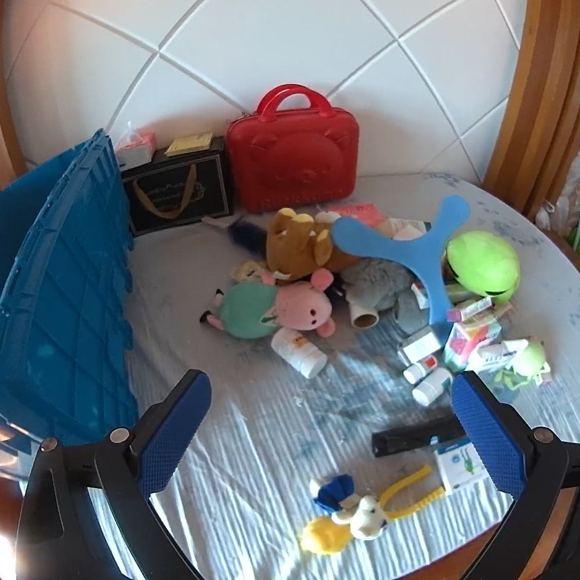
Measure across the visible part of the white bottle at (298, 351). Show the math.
Actual span: about 4.7 cm
Opposite edges: (288, 365), (308, 340)
Span in pixels = sqrt((308 - 288)^2 + (365 - 340)^2) = 32 px
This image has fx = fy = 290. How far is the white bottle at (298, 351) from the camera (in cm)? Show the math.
Distance = focal length * actual span / span in pixels = 290 * 4.7 / 32 = 42.6 cm
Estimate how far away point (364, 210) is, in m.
0.634
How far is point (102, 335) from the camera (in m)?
0.257
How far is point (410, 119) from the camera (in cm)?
76.1
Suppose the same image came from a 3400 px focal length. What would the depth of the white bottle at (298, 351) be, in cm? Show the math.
Distance = focal length * actual span / span in pixels = 3400 * 4.7 / 32 = 499.4 cm
